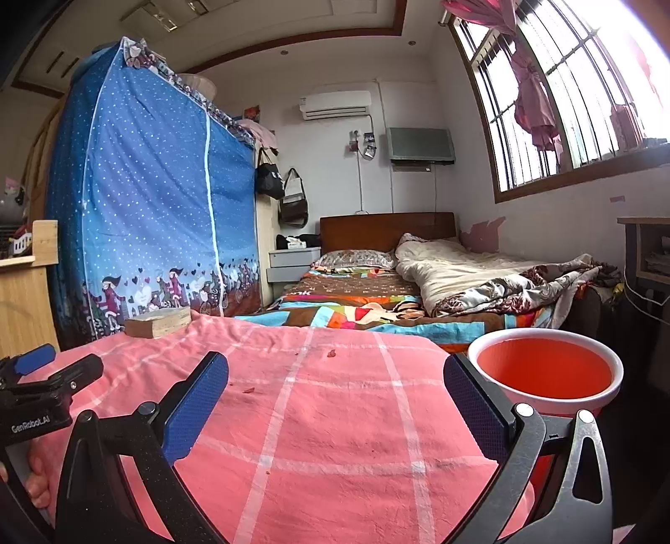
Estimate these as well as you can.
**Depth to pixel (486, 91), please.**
~142.1 cm

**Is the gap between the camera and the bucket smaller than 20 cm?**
No

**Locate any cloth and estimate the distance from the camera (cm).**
(335, 440), 16.7 cm

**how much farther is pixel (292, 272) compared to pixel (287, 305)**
~128.6 cm

